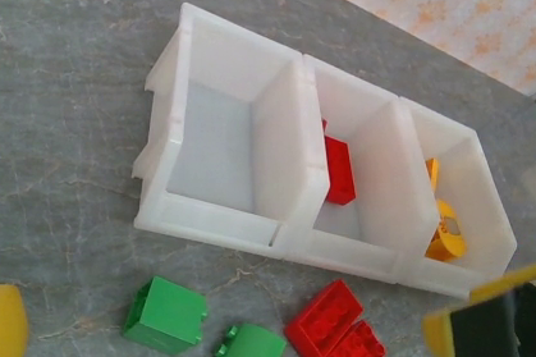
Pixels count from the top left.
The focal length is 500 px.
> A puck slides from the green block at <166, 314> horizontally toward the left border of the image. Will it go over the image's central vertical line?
no
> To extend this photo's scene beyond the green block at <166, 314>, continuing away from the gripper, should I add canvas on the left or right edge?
left
